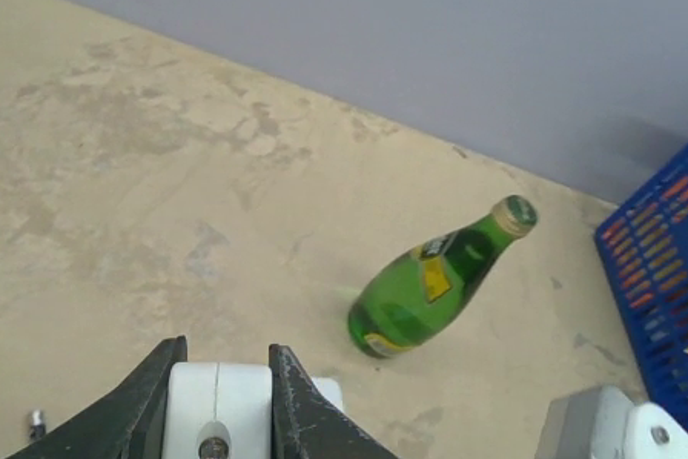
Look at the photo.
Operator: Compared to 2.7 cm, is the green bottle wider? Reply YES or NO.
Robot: YES
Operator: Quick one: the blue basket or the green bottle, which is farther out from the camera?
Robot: the blue basket
